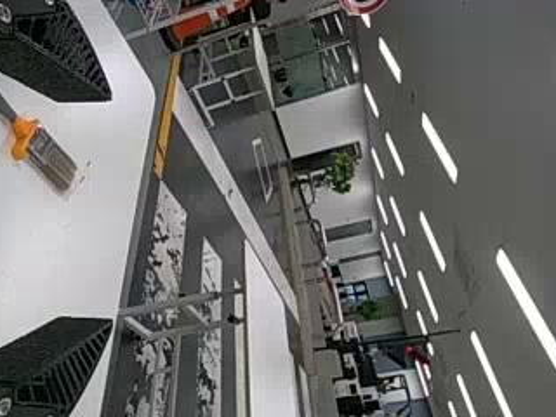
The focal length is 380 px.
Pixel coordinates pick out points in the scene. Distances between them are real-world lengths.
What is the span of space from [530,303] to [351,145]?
6.061m

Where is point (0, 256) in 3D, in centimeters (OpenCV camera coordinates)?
(-30.3, 5.2, 38.8)

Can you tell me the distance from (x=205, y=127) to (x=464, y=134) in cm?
306.4

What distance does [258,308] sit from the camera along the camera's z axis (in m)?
1.393

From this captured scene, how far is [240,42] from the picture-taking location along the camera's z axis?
4603 millimetres

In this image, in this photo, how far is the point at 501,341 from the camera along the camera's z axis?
493.7 cm

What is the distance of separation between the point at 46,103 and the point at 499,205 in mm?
4544

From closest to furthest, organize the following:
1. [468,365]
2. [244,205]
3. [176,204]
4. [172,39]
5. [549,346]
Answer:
1. [176,204]
2. [172,39]
3. [549,346]
4. [244,205]
5. [468,365]

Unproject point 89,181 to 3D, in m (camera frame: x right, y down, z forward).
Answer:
(-0.299, -0.043, 0.576)

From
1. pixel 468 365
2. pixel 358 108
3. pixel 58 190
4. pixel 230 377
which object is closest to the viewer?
pixel 58 190

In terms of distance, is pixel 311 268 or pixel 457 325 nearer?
pixel 457 325

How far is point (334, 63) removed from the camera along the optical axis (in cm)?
818.5

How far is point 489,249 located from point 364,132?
5058 mm

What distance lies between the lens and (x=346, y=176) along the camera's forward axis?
8832 mm

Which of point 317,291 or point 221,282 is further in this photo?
point 317,291

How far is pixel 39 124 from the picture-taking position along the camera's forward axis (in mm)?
473

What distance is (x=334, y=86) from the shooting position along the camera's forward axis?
8.422 meters

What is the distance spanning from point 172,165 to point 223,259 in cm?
106.5

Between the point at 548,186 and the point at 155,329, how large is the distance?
323.4 centimetres

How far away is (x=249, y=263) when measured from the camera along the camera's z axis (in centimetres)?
142.2

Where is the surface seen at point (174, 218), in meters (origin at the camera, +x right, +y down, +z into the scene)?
(-0.737, 0.068, 2.633)

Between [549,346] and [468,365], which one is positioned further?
[468,365]

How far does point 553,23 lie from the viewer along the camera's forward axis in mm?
2784
